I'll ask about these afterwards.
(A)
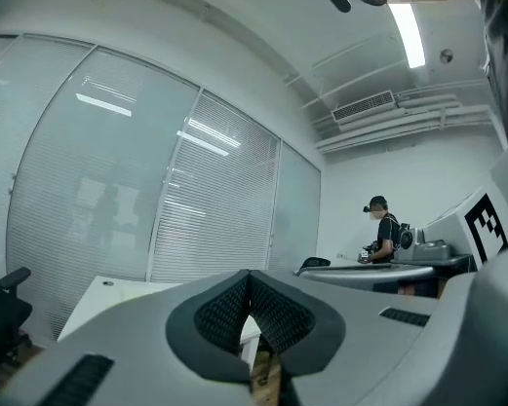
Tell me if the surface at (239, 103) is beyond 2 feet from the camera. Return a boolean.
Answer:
True
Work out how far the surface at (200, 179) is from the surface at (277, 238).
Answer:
Around 3.3 feet.
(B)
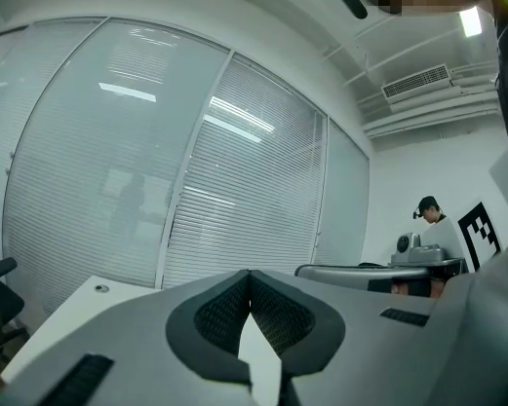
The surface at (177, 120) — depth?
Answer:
Around 2.2 feet.
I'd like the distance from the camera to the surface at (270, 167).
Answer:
Around 3.1 feet.
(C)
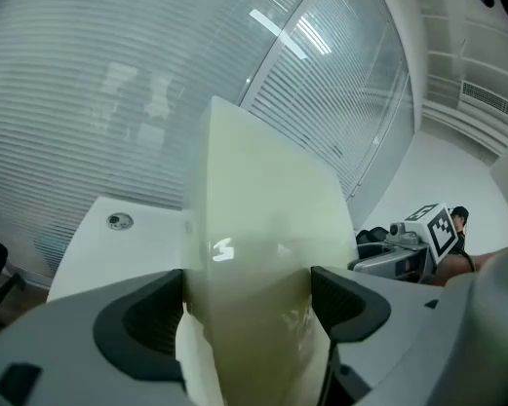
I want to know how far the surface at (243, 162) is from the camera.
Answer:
Around 0.3 feet.
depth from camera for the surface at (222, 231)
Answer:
Around 0.2 feet.
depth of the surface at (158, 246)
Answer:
Around 1.0 feet.
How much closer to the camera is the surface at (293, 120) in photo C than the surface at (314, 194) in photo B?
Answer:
2.1 feet.
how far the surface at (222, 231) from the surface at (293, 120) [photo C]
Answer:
Around 1.9 feet.
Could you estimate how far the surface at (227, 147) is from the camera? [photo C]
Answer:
Around 0.3 feet.
